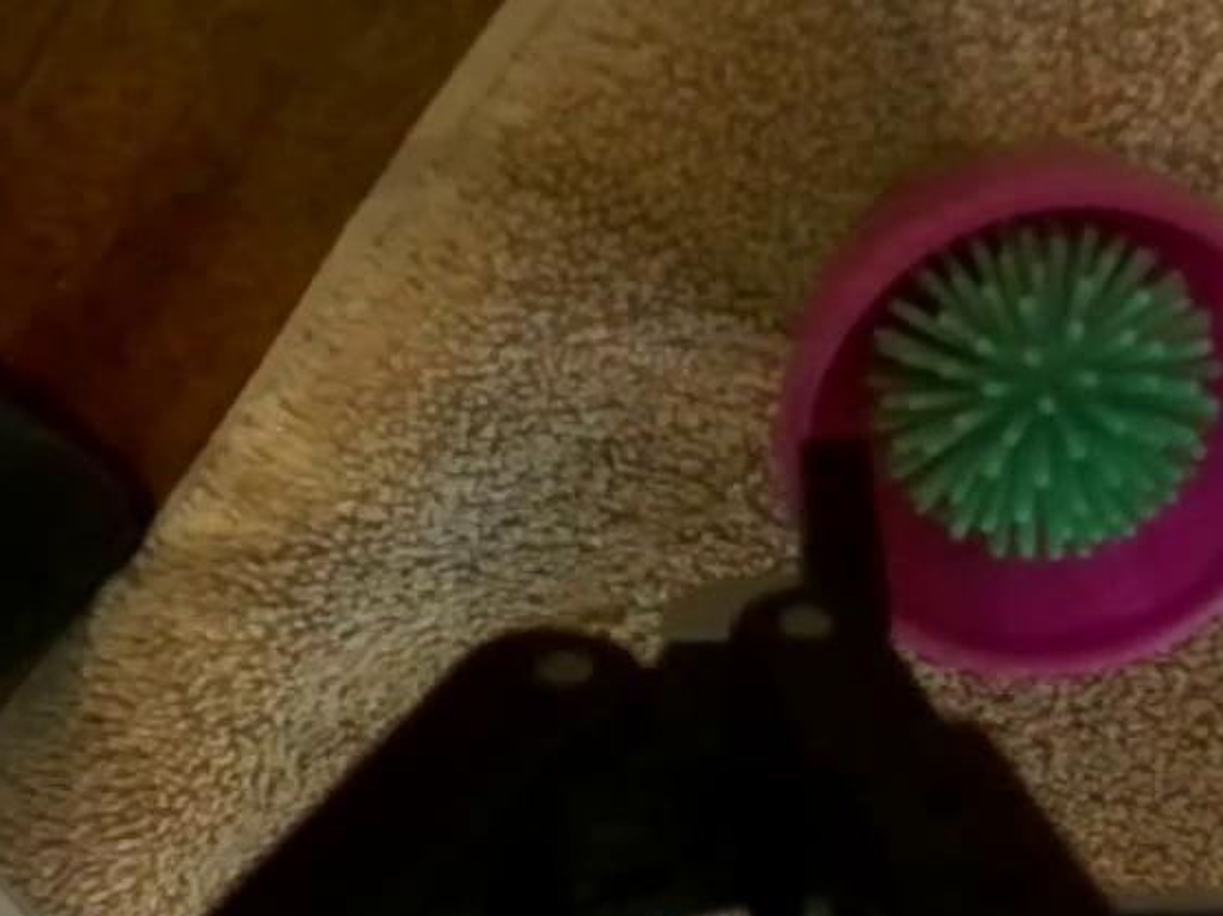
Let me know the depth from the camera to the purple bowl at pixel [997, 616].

17.8 centimeters

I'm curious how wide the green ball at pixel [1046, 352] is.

3.5 centimeters

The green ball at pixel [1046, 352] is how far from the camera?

16.4 centimeters

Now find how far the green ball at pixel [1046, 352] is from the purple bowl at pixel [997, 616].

3.3 centimeters

